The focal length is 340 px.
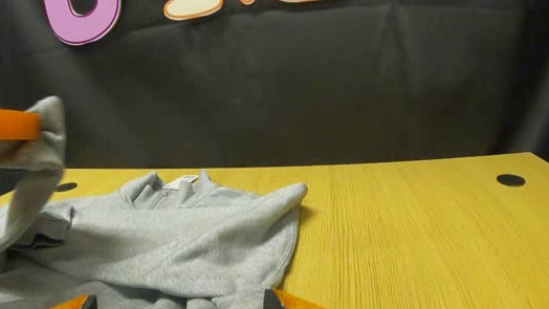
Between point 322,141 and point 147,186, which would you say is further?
point 322,141

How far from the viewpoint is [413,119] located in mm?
584

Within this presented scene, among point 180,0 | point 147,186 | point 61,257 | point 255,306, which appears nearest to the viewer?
point 255,306

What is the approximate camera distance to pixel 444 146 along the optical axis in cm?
58.5

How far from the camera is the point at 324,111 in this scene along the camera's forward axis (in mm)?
609

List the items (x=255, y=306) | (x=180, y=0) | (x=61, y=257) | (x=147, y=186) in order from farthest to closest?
(x=180, y=0) → (x=147, y=186) → (x=61, y=257) → (x=255, y=306)

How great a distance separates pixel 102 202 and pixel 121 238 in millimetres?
137

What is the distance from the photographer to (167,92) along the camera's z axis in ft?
2.10

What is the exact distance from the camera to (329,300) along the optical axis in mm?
261

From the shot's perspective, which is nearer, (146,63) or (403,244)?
(403,244)

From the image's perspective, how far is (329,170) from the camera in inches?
22.88

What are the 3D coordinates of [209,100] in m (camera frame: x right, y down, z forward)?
(-0.125, -0.121, 0.634)

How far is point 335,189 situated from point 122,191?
328mm

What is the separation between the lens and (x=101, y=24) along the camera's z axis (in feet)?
1.97

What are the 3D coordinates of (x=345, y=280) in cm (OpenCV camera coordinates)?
(7.2, 12.8, 28.6)

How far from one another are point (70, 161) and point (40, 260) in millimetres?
536

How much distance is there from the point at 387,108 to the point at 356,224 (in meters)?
0.29

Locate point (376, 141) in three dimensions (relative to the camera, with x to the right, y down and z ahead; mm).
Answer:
(195, -25, 610)

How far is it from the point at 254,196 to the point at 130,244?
0.584 ft

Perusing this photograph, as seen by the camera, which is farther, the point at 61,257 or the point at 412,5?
the point at 412,5

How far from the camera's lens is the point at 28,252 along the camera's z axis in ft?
0.94

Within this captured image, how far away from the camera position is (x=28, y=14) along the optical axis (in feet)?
1.99

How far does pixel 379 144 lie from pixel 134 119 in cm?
50.7
